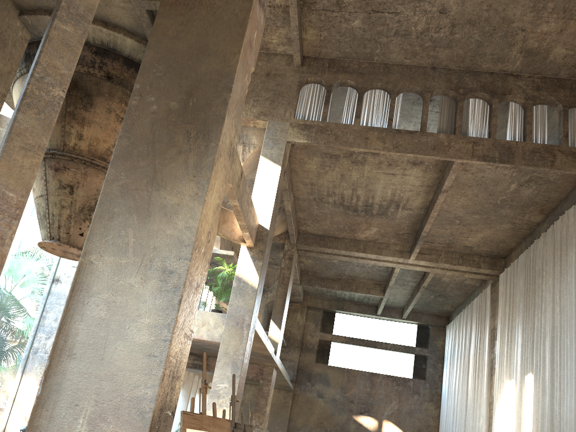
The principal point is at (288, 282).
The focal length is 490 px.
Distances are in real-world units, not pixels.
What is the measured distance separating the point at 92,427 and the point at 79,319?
1.00 m

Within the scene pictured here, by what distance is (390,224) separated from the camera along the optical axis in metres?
18.0

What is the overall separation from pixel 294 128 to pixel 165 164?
341 inches

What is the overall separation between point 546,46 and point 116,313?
12.5 meters

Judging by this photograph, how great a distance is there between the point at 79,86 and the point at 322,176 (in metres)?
9.32

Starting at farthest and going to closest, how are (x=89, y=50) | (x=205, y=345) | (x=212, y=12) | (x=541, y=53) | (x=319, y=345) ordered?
(x=319, y=345), (x=205, y=345), (x=541, y=53), (x=89, y=50), (x=212, y=12)

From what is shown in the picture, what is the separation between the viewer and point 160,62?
17.9 ft

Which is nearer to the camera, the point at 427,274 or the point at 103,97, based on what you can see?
the point at 103,97

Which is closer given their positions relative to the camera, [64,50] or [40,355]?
[64,50]

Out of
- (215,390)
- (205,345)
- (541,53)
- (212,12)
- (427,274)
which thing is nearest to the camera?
(212,12)

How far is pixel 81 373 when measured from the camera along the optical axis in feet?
14.6

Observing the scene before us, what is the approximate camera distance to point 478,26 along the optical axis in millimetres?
11929

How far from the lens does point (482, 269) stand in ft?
62.6

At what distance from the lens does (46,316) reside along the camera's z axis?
471 inches

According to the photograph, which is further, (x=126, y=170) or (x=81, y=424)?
(x=126, y=170)

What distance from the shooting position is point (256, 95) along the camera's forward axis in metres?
13.5

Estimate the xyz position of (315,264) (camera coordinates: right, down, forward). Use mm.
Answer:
(1321, -863, 23447)

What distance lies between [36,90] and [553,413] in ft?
44.1

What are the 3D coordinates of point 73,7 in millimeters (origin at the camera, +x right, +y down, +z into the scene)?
(-2124, -2724, 4892)

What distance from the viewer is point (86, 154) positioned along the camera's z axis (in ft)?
24.4

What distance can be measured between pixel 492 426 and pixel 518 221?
715 cm

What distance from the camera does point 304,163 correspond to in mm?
15005

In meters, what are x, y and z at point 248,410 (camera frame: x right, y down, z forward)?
(-2.17, 6.97, 27.03)
